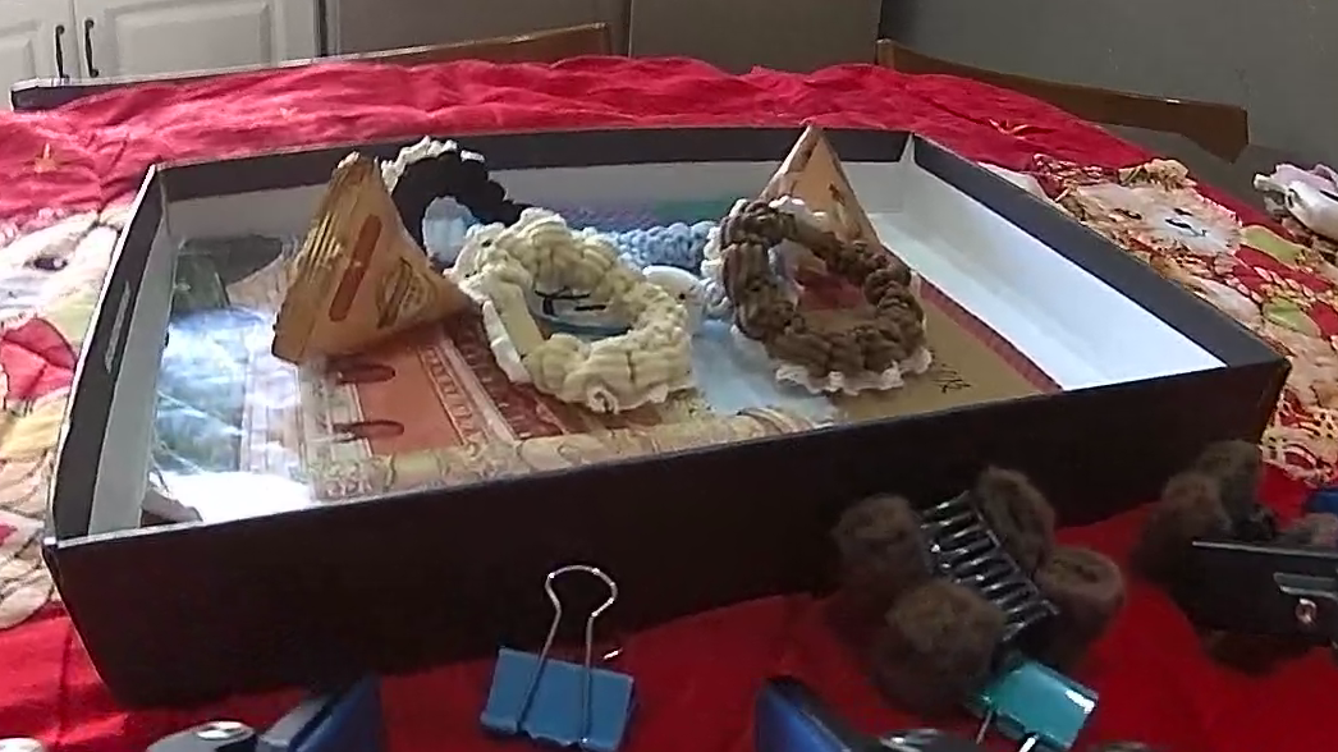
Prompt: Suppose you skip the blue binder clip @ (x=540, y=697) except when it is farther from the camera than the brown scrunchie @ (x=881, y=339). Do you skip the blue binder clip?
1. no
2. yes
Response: 2.

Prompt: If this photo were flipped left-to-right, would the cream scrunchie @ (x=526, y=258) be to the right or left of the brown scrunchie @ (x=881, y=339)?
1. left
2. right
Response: 2.

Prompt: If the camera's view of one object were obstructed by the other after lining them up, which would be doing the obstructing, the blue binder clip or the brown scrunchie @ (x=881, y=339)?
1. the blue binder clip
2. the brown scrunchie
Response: 1.

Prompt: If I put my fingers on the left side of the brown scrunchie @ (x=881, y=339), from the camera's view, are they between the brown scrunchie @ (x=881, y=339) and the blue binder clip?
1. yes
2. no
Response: 1.

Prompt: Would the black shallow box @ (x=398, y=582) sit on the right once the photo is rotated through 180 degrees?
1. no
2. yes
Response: 2.

